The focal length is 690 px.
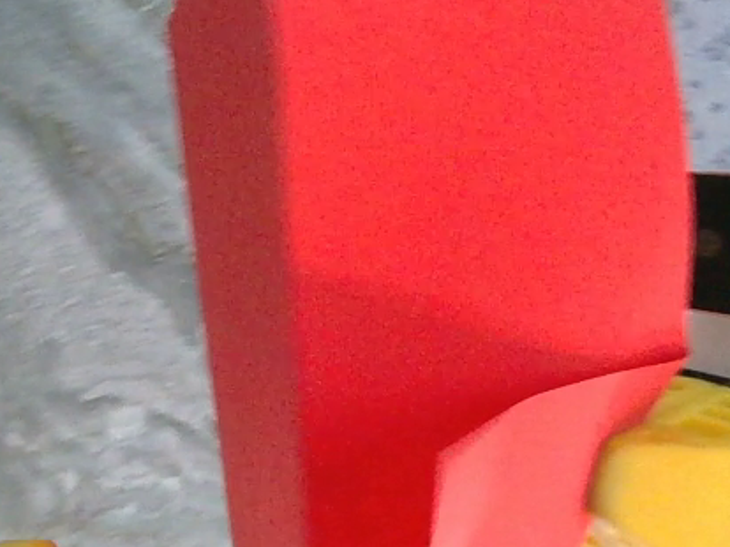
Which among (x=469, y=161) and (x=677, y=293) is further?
(x=677, y=293)

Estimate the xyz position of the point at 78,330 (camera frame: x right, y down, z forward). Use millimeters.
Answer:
(-117, 24, 286)

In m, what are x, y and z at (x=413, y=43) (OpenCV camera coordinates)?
(0.008, -0.036, 0.110)

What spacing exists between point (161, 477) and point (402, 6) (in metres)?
0.269

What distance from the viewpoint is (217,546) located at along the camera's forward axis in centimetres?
34.8

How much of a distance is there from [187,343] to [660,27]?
0.873ft

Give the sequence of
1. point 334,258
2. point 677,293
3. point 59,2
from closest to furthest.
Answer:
point 334,258 < point 677,293 < point 59,2

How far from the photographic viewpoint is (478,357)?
0.114m

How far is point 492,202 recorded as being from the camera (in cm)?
11.7

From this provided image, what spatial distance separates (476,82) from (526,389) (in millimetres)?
53

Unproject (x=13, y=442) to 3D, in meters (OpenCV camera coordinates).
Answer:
(-0.129, 0.062, 0.253)

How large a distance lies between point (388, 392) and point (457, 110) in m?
0.047

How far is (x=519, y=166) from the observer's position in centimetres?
12.0

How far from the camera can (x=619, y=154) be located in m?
0.133

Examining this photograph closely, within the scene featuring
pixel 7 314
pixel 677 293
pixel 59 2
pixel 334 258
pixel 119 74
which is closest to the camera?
pixel 334 258

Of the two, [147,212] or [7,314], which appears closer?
[7,314]

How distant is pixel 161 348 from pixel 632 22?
0.257 metres

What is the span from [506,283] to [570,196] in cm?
2.2

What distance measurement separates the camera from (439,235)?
0.364 feet

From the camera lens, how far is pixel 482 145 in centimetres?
11.6

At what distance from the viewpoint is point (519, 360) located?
0.389 ft

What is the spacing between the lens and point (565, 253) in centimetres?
12.5

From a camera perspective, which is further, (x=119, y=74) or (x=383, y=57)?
(x=119, y=74)
